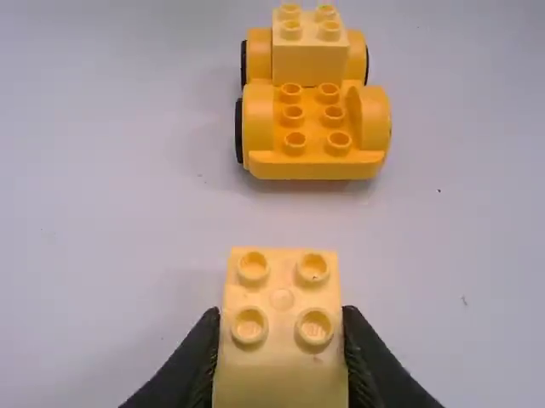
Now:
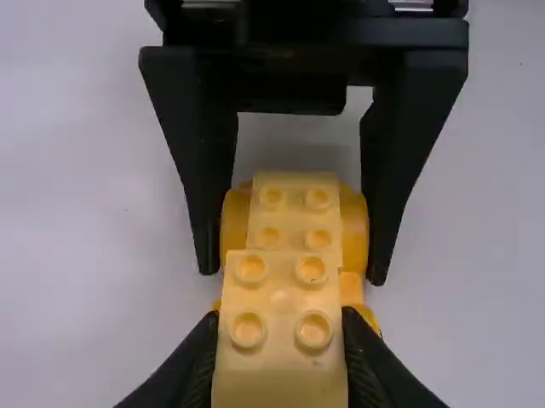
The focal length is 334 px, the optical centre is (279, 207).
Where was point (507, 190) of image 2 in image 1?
[468, 60]
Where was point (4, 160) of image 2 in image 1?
[39, 42]
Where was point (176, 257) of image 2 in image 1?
[202, 96]
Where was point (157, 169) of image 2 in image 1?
[179, 48]
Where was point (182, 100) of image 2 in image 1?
out of view
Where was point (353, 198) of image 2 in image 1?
moved
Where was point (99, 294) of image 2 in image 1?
[138, 117]
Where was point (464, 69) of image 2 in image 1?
moved
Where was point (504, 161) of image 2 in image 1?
[464, 44]
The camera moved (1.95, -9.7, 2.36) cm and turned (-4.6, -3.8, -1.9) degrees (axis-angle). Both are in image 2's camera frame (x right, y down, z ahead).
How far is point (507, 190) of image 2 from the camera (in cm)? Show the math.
Same point in image 1: (468, 60)
Lens distortion: small
With the camera's turn undone = (468, 60) rotated by (4.6, 3.8, 1.9) degrees = (513, 27)
Shift in y = 27 - 190 = -163 px
Pixels from centre = 27 - 207 = -180 px
Depth = (focal length * move down - pixels from centre * move ahead) / shift = (334 * (-9.7) - (-180) * 2.36) / (-163) = (-3239.8 - (-424.8)) / (-163) = -2815 / (-163) = 17.3 cm
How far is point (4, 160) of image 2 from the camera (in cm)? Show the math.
Same point in image 1: (39, 42)
Lens distortion: small
With the camera's turn undone = (39, 42) rotated by (4.6, 3.8, 1.9) degrees = (67, 8)
Shift in y = 8 - 160 = -152 px
Pixels from centre = 8 - 207 = -199 px
Depth = (focal length * move down - pixels from centre * move ahead) / shift = (334 * (-9.7) - (-199) * 2.36) / (-152) = (-3239.8 - (-469.64)) / (-152) = -2770.16 / (-152) = 18.2 cm
